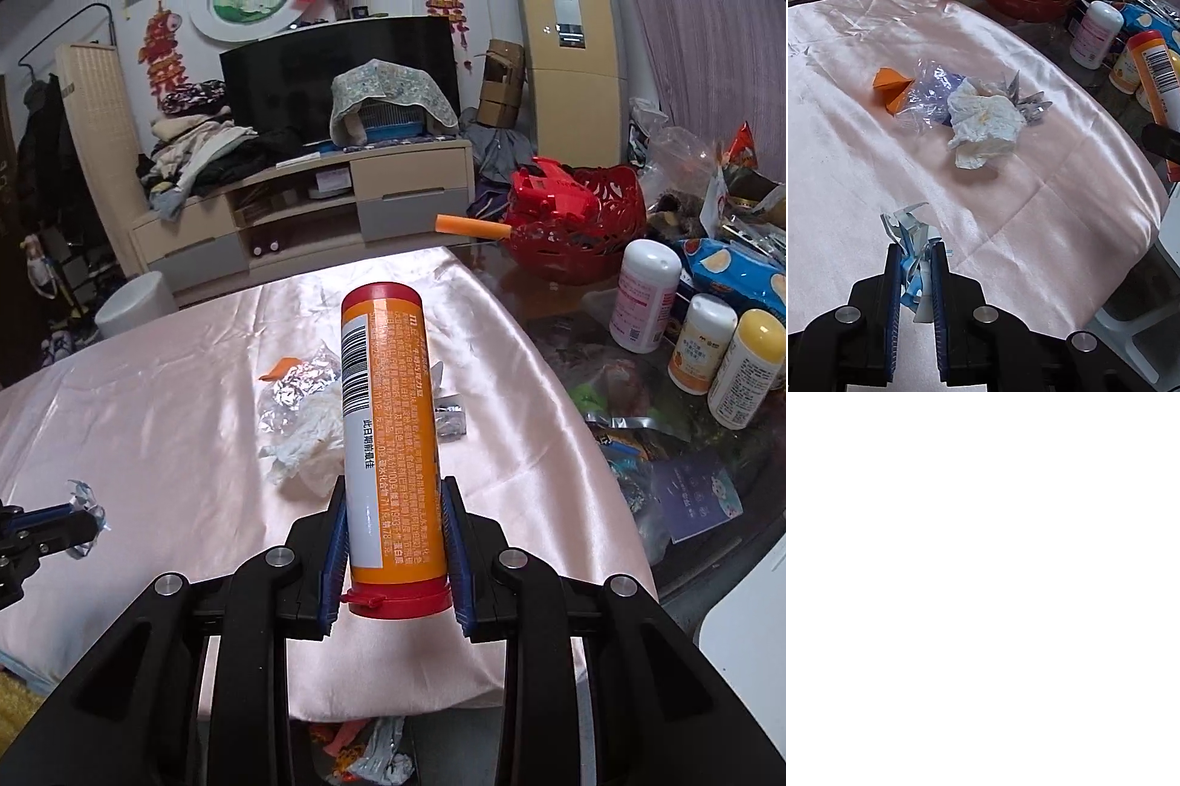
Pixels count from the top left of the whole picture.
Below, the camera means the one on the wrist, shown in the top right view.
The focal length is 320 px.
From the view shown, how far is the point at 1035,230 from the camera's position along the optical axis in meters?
0.257

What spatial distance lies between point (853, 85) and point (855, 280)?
0.199 m

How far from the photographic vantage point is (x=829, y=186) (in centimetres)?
21.9

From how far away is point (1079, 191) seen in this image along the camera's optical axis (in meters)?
0.298

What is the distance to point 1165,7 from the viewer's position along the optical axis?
1.536 feet

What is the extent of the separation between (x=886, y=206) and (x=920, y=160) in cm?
5.3

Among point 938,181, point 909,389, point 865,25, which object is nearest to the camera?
point 909,389

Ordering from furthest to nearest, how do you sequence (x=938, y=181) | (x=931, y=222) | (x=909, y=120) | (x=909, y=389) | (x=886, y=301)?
(x=909, y=120)
(x=938, y=181)
(x=931, y=222)
(x=909, y=389)
(x=886, y=301)

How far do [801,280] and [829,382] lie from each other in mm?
155

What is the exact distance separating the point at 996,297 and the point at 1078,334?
0.494 feet

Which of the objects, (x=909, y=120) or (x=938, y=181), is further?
(x=909, y=120)

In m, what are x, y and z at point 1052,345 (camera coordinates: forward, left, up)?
(0.071, -0.018, -0.036)

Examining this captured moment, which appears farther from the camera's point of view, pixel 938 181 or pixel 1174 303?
pixel 1174 303

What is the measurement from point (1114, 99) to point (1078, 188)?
23.3cm

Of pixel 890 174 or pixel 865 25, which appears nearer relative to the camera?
pixel 890 174

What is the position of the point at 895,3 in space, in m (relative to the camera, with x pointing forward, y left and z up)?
(0.416, 0.124, 0.296)

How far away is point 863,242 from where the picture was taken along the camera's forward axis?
0.204 m

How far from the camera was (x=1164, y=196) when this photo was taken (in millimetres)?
335

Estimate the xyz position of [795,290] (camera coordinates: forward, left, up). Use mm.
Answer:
(170, 115, -62)

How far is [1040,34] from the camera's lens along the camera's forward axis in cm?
50.0

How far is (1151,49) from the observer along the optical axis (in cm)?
17.3

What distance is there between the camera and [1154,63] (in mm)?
176

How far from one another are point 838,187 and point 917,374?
0.475ft
